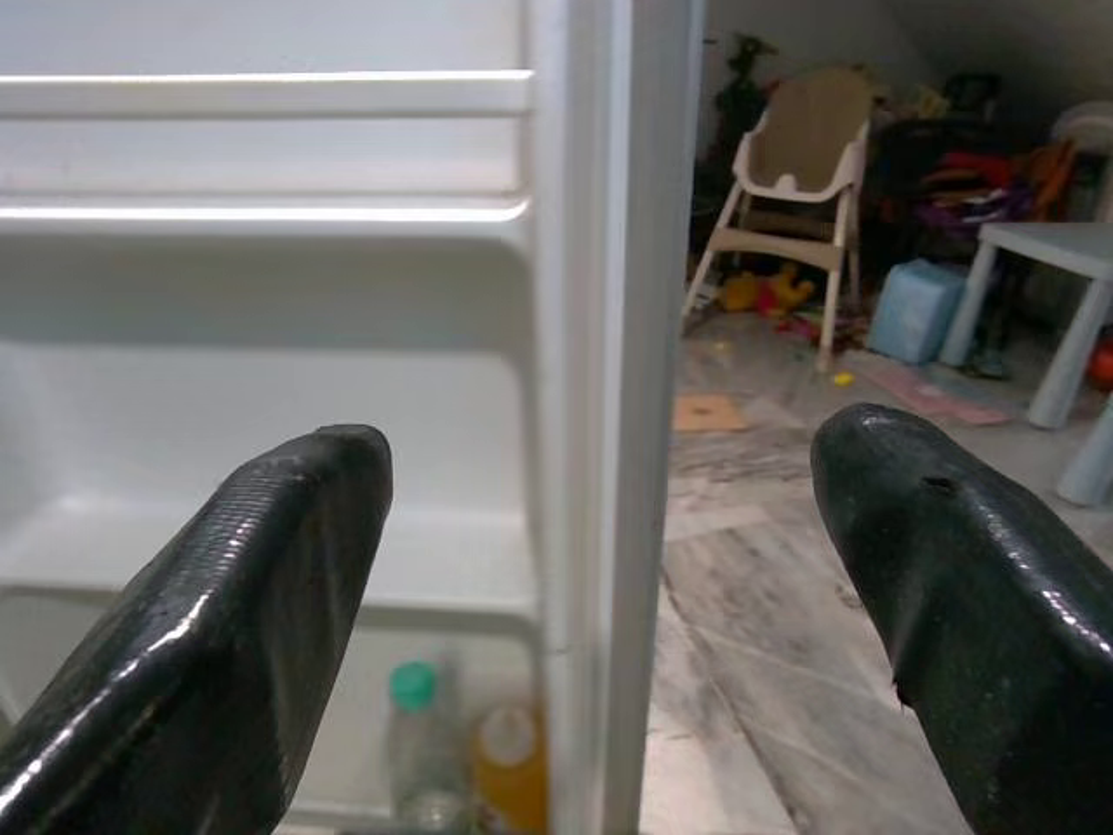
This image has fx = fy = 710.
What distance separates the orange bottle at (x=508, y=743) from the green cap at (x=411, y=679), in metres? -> 0.080 metres
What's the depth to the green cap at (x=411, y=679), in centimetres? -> 44.7 centimetres
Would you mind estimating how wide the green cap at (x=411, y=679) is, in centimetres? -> 2.8 centimetres
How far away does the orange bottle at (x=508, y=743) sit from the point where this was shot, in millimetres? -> 466 millimetres
